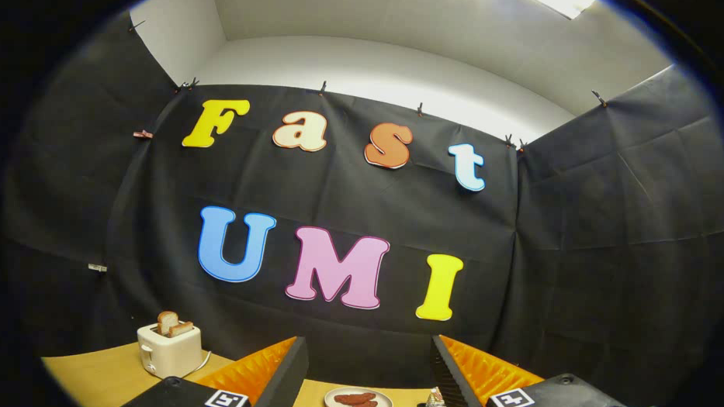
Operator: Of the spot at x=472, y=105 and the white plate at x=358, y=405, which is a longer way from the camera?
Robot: spot at x=472, y=105
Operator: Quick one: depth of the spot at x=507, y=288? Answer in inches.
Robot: 34.9
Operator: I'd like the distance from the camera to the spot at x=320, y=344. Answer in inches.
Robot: 30.0
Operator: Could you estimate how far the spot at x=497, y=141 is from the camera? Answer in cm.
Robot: 118.9
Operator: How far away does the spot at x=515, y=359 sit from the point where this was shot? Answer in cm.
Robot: 66.4
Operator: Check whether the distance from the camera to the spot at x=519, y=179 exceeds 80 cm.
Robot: yep
